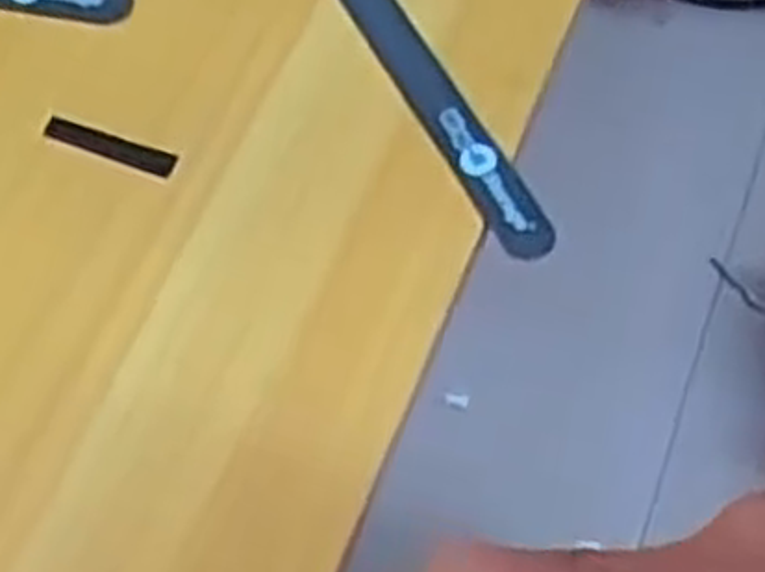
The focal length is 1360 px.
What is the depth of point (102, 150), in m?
0.496
